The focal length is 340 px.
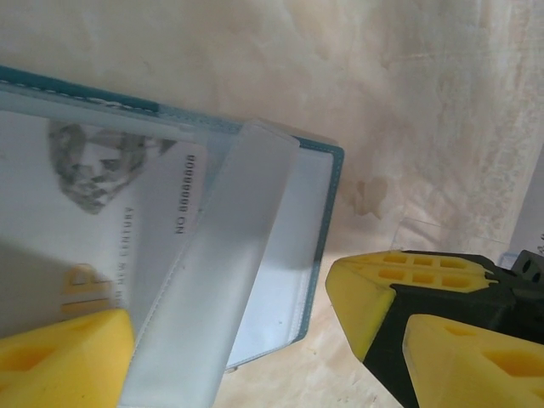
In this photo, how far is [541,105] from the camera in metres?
0.52

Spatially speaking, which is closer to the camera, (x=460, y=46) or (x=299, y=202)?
(x=299, y=202)

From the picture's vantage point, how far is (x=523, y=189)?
23.06 inches

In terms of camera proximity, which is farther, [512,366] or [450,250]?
[450,250]

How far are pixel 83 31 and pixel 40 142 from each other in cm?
3.1

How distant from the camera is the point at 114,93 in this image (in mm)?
93

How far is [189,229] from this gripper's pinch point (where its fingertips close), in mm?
42

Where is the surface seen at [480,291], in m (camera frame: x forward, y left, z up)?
(0.119, -0.077, -0.030)

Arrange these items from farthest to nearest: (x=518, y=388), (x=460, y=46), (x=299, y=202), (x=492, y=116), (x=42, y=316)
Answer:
(x=492, y=116) → (x=460, y=46) → (x=299, y=202) → (x=42, y=316) → (x=518, y=388)

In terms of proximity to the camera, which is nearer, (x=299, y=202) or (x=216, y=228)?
(x=216, y=228)

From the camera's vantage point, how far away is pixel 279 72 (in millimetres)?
133

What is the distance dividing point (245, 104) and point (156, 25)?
40mm

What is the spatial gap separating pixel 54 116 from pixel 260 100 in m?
0.07

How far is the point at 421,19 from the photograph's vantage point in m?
0.20

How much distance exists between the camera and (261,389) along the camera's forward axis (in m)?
0.18

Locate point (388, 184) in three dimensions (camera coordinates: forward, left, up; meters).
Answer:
(0.223, -0.082, 0.015)

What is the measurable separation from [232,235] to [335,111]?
86mm

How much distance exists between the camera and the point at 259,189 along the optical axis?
12.7 centimetres

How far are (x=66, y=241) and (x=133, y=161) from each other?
2.8cm

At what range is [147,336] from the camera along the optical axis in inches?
4.16

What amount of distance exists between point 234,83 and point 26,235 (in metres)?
0.08

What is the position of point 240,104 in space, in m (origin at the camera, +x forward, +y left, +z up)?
(0.124, 0.009, 0.038)

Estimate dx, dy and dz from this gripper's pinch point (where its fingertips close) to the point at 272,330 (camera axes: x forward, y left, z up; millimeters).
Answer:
(72, -2, -27)

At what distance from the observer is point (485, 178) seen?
0.39 meters

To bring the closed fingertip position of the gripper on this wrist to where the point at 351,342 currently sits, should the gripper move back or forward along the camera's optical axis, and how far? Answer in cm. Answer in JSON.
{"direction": "forward", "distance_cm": 4.2}

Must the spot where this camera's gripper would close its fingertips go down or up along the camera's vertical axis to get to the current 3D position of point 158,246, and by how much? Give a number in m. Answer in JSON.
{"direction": "up", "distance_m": 0.022}

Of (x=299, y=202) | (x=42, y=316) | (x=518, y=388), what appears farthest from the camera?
(x=299, y=202)
